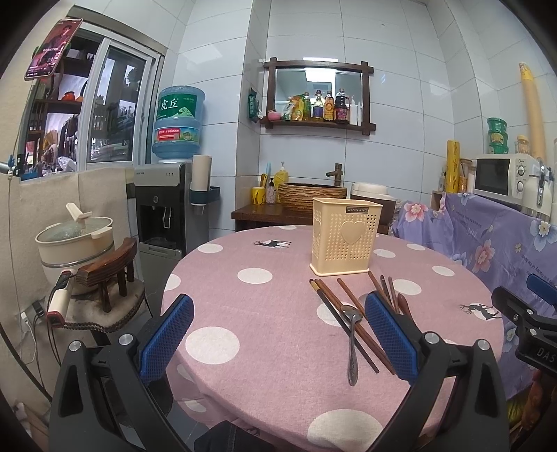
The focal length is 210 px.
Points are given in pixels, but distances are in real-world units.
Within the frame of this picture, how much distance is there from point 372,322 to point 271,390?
5.97 inches

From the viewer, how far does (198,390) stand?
176 mm

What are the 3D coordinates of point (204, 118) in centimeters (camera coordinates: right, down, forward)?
(-42.7, -65.6, 103.4)

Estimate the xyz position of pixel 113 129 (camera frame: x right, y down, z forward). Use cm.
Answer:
(-89.1, -56.0, 78.7)

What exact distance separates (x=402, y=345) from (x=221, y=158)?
1.169 m

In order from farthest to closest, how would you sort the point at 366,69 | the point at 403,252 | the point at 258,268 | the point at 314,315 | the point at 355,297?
the point at 366,69 → the point at 403,252 → the point at 258,268 → the point at 355,297 → the point at 314,315

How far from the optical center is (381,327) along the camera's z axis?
8.6 cm

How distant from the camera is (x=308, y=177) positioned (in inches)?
55.81

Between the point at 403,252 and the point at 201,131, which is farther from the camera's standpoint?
the point at 201,131

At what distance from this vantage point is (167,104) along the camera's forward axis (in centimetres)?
79.6

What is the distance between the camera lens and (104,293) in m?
0.371

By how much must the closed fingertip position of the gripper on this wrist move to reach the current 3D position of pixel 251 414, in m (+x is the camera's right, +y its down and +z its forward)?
(-0.025, 0.135, 0.015)

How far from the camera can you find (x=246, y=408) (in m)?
0.151

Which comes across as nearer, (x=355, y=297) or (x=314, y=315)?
(x=314, y=315)

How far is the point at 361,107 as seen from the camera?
120.4 centimetres

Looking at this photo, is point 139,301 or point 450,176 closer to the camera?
point 139,301

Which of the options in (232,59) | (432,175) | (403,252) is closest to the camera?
(403,252)

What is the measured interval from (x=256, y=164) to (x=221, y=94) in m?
0.547

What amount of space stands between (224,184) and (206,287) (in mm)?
847

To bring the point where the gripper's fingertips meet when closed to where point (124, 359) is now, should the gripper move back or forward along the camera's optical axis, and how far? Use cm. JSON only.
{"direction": "back", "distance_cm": 8.1}

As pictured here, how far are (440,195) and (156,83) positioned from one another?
197.7 cm

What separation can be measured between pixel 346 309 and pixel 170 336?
0.292m

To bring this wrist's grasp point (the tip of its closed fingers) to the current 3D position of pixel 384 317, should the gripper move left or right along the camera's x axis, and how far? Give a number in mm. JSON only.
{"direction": "right", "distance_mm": 49}

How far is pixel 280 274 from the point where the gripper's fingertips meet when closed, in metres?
0.316

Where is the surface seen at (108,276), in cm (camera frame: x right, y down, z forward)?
(-39.2, 9.8, 36.6)

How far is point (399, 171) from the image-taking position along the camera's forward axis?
1.281m

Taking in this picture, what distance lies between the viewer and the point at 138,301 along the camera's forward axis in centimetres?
48.1
